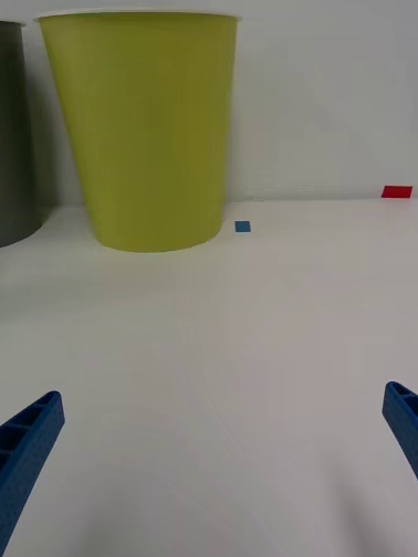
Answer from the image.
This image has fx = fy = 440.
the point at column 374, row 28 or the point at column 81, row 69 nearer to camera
the point at column 81, row 69
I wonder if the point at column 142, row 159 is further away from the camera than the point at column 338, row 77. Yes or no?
no
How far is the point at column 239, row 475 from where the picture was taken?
0.225 metres
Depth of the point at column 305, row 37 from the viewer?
0.538 metres
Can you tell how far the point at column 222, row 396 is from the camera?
0.278 metres
